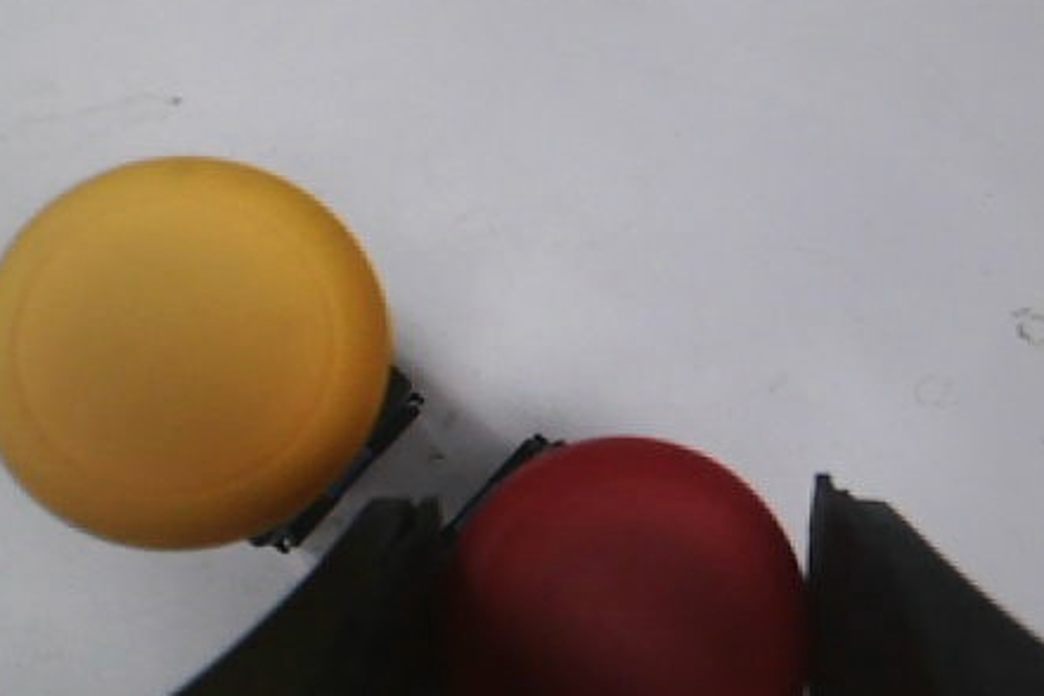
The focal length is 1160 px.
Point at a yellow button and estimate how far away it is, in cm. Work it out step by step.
Location: (183, 334)
Edge pixels: (182, 157), (182, 545)
Size in the image = 545 − 157 = 388 px
Physical size ≈ 3.8 cm
Depth = focal length × physical size / size in the image = 1160 × 3.8 / 388 = 11.4 cm
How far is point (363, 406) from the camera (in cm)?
11.6
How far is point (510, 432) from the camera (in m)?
0.192
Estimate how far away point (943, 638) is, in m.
0.090
